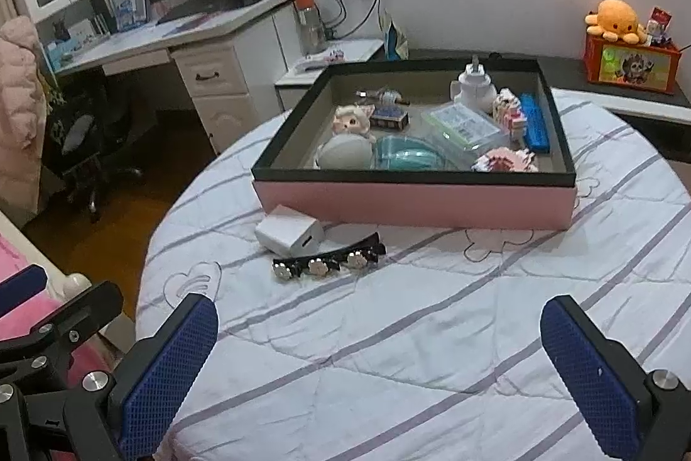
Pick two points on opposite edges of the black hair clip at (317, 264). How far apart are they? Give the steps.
Real span ~ 9.2 cm
Opposite edges: (275, 275), (385, 247)
Span in the image = sqrt((385 - 275)**2 + (275 - 247)**2) = 114 px
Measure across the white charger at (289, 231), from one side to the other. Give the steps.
Real span ~ 4.2 cm
Opposite edges: (276, 254), (301, 213)
Span in the image = sqrt((301 - 276)**2 + (254 - 213)**2) = 48 px
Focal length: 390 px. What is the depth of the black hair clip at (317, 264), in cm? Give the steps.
Depth = focal length * real span / span in the image = 390 * 9.2 / 114 = 31.5 cm
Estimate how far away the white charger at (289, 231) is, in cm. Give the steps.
Depth = focal length * real span / span in the image = 390 * 4.2 / 48 = 34.1 cm
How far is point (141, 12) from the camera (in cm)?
174.7
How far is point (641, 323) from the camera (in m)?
0.22
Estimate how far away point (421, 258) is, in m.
0.30
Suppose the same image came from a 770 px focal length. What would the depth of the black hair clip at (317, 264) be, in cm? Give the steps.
Depth = focal length * real span / span in the image = 770 * 9.2 / 114 = 62.1 cm
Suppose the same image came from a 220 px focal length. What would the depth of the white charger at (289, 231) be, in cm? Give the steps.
Depth = focal length * real span / span in the image = 220 * 4.2 / 48 = 19.2 cm
